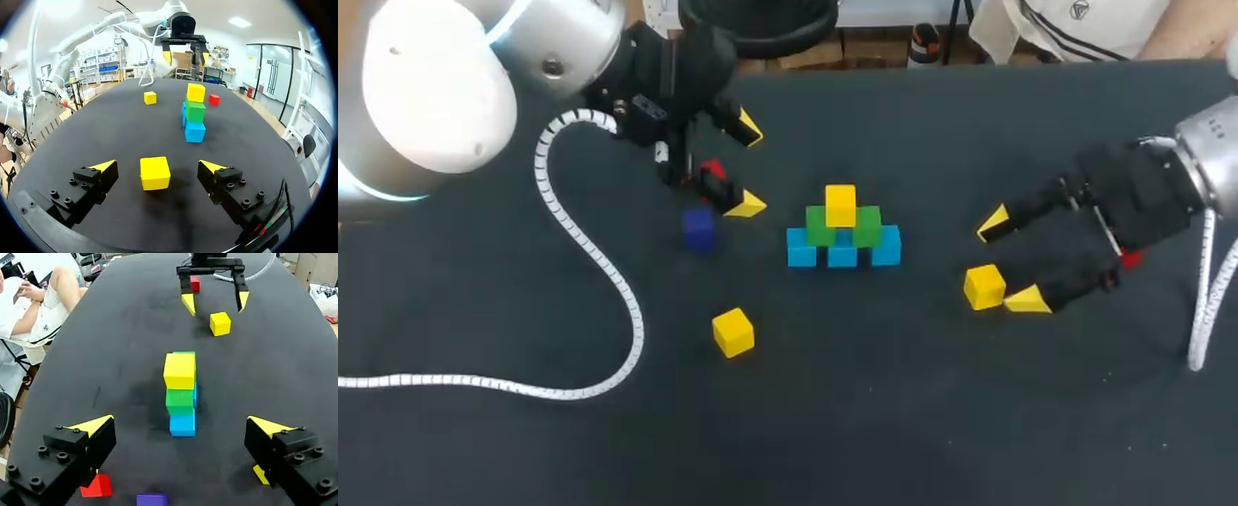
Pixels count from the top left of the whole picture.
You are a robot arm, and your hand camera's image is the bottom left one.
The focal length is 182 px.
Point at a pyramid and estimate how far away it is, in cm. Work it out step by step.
Pixel: (181, 396)
Edge pixels: (165, 394), (196, 394)
Span in the image = 196 - 165 = 31 px
True span ≈ 3.5 cm
Distance from the camera = focal length * true span / span in the image = 182 * 3.5 / 31 = 20.5 cm
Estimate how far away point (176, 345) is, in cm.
32.9
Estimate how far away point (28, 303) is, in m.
0.898
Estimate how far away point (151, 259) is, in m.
0.612
